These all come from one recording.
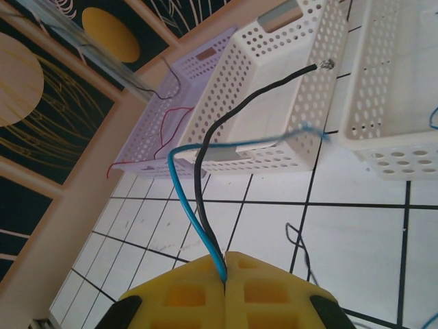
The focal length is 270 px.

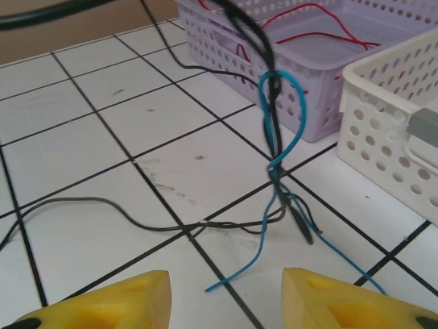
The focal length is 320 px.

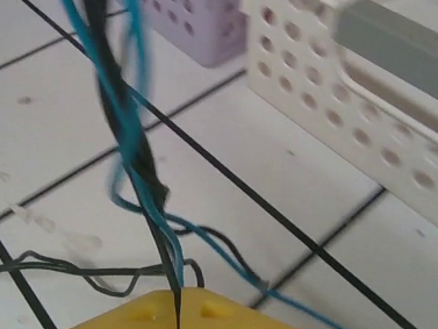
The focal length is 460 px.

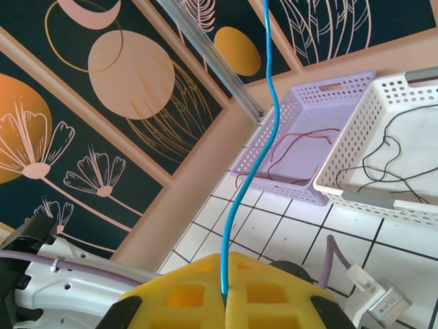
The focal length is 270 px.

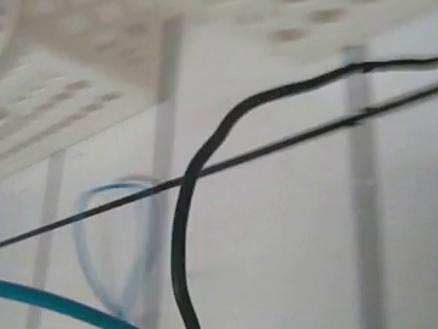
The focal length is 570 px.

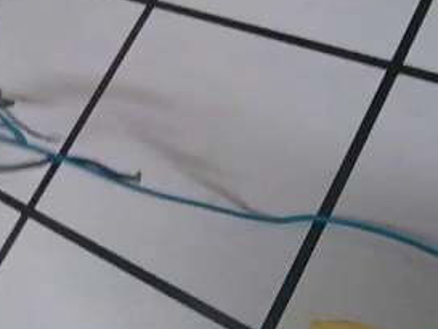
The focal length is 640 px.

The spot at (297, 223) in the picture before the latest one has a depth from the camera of 188 mm.
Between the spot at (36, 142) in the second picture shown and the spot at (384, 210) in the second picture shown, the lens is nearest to the spot at (384, 210) in the second picture shown.
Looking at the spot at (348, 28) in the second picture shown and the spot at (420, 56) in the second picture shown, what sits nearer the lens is the spot at (420, 56) in the second picture shown.
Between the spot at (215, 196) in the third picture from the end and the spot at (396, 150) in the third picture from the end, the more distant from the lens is the spot at (215, 196) in the third picture from the end.
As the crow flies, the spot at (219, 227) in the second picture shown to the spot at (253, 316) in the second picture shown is 67 mm.
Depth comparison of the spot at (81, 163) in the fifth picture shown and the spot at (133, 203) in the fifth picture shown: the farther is the spot at (81, 163) in the fifth picture shown.
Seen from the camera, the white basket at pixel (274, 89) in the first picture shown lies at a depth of 477 mm.
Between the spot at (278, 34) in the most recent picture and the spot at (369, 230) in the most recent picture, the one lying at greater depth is the spot at (278, 34) in the most recent picture.
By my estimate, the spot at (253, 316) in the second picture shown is 186 mm from the camera.
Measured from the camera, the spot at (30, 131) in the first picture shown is 712 mm away.
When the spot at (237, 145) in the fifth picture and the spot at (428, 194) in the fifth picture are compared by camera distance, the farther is the spot at (237, 145) in the fifth picture.
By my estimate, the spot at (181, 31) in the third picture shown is 256 mm from the camera.
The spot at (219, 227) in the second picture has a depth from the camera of 233 mm.
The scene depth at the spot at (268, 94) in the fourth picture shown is 941 mm.
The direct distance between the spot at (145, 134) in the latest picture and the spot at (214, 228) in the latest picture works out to 46 mm.
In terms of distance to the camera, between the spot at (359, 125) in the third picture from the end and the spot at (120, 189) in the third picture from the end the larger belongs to the spot at (120, 189) in the third picture from the end.
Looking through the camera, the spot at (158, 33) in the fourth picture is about 819 mm away.
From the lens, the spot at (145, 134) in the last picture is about 237 mm away.
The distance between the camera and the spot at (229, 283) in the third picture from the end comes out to 69 mm.
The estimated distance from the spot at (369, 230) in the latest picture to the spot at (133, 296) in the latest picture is 78 mm.
